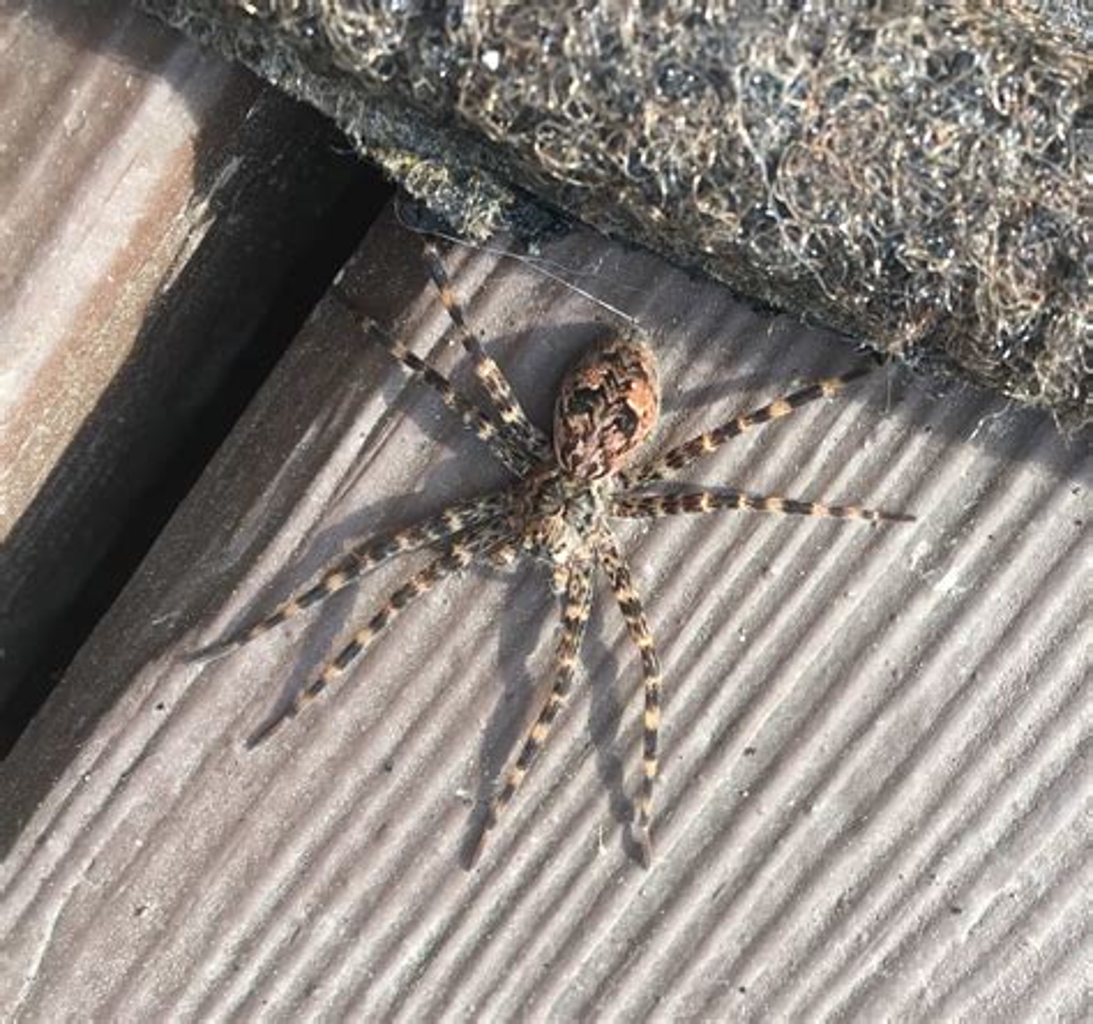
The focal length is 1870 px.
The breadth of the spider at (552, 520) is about 6.1 centimetres.
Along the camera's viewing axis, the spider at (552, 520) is 15.7 centimetres out.
